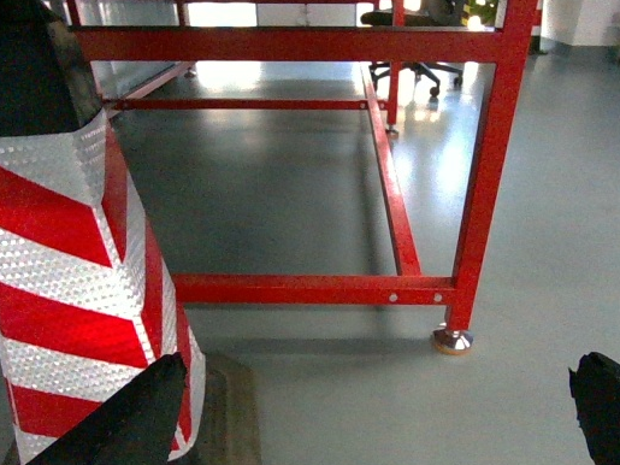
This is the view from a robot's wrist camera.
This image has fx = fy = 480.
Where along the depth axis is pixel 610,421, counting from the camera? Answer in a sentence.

From the viewpoint of this photo, pixel 610,421 is 8.4 cm away.

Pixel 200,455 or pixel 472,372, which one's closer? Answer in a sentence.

Between pixel 472,372 and pixel 200,455, the one more in the foreground is pixel 200,455.

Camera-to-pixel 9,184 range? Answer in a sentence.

The depth of pixel 9,184 is 45.7 cm.

